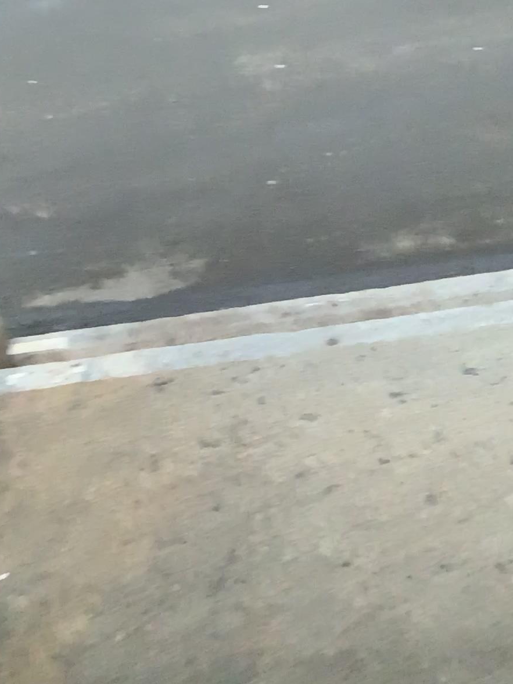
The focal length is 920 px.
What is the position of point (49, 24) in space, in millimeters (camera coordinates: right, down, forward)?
(-1093, -1681, 4768)

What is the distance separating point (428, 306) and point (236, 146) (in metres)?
1.38

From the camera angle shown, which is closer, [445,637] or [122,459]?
[445,637]

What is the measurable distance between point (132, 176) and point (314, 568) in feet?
6.58

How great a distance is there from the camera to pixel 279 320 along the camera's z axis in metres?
2.28

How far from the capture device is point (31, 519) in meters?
1.72

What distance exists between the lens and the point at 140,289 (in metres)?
2.60

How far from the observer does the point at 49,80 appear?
4.08 meters

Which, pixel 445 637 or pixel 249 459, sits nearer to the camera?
pixel 445 637

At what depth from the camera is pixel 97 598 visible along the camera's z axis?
155cm

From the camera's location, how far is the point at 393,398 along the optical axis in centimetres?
184

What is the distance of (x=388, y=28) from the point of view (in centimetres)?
401

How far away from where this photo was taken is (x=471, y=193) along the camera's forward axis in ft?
9.21

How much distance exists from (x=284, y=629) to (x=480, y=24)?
3167mm

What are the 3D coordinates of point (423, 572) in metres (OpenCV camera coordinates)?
(0.27, 0.37, 1.51)

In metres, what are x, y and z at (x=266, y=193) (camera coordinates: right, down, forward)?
(0.03, -0.48, 2.99)

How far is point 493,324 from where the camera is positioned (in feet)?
6.49

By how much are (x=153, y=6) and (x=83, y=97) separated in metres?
1.14

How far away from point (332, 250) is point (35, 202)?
1119 mm

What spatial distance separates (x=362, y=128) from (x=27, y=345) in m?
1.51
